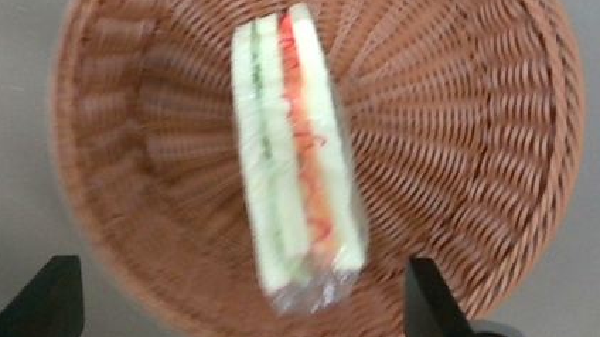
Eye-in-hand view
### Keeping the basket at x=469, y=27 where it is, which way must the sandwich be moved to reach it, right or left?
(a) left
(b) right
b

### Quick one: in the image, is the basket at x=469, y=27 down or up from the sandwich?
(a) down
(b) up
b

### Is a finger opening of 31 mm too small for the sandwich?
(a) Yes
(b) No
a

